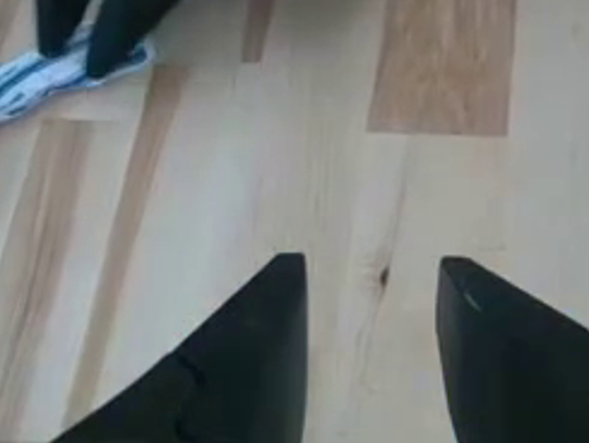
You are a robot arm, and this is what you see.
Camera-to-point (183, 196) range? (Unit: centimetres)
26.6 cm or so.
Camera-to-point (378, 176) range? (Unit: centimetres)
24.8 cm or so.
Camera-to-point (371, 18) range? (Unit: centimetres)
26.7 cm or so.
